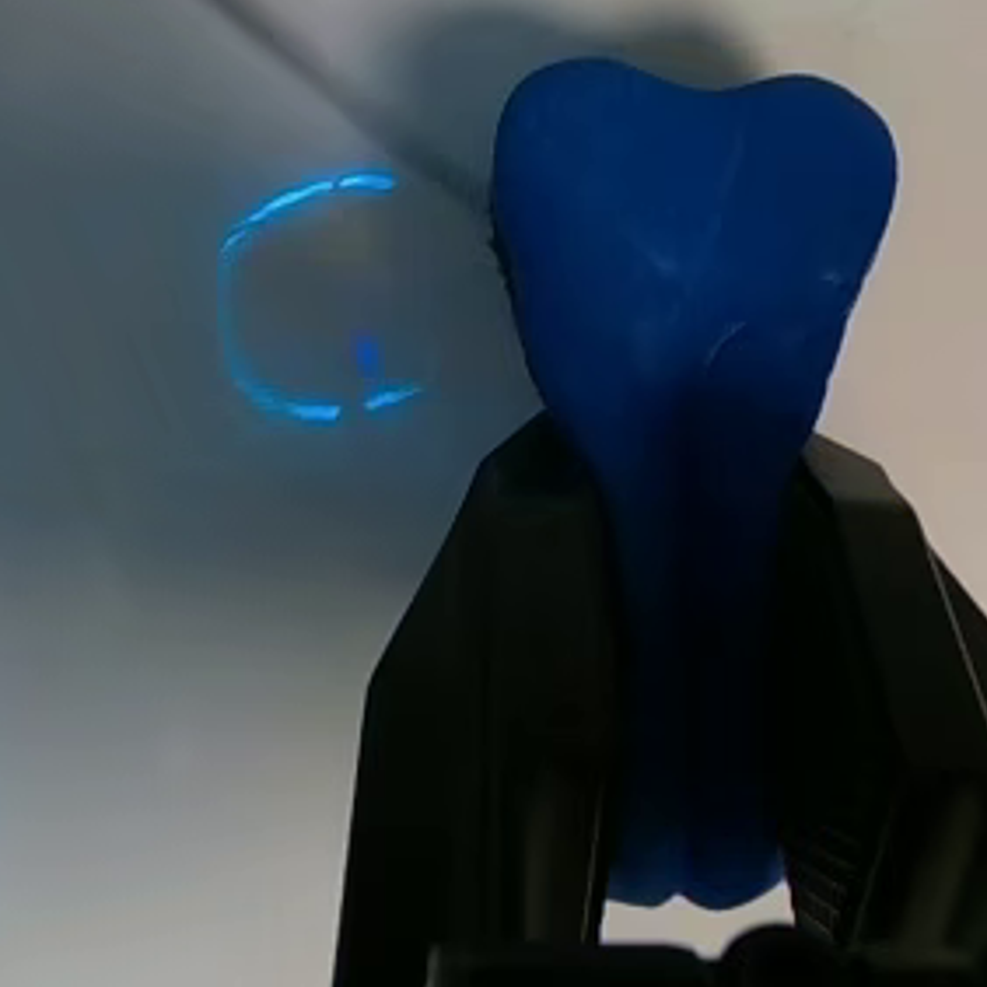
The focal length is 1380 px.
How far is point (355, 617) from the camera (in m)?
0.159
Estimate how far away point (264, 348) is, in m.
0.152
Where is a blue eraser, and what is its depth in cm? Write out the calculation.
Pixel: (698, 295)
Edge pixels: (636, 902), (701, 89)
Size in pixels = sqrt((701 - 636)^2 + (902 - 89)^2) = 816 px
Actual size: about 7.2 cm
Distance = focal length * actual size / size in pixels = 1380 * 7.2 / 816 = 12.2 cm
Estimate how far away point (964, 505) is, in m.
0.176
